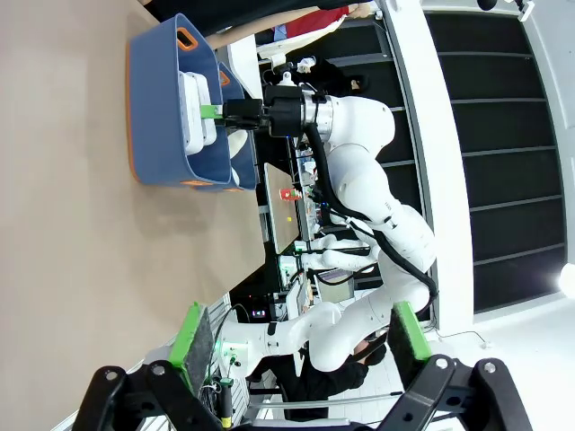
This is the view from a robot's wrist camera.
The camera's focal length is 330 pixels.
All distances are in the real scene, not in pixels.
Input: Let me check the distance from pixel (134, 150) to pixel (432, 187).
Output: 4.28 meters
Input: Quick one: depth of pixel (432, 187)?
Output: 4.09 meters
Input: Distance of pixel (44, 314) from the lens?
Output: 0.24 meters
Input: Please tell me the depth of pixel (476, 171) as seen from the camera.
Output: 3.99 meters
